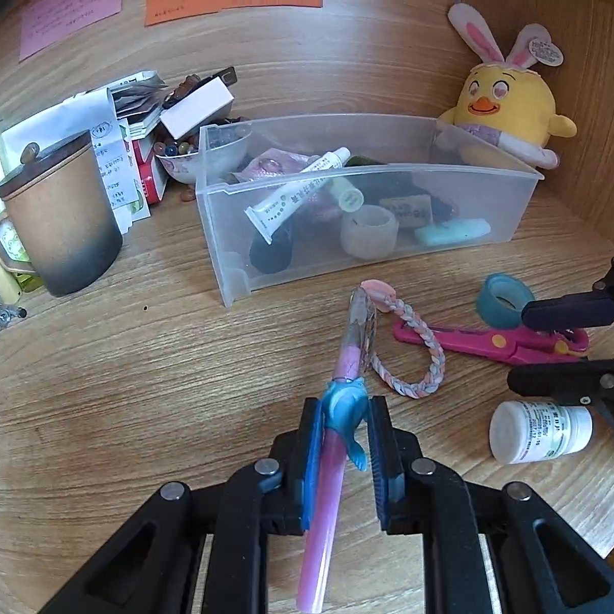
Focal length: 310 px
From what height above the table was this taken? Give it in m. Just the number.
0.134

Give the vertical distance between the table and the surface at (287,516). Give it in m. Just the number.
0.055

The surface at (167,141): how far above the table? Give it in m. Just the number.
0.065

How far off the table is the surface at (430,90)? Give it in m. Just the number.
0.099

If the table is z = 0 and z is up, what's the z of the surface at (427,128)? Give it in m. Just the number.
0.061

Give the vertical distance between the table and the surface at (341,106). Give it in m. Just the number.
0.064

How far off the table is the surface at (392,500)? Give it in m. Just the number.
0.052

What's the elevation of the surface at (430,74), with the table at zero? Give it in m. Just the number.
0.126

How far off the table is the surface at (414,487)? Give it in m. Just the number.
0.052

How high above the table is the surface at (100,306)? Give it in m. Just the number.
0.000

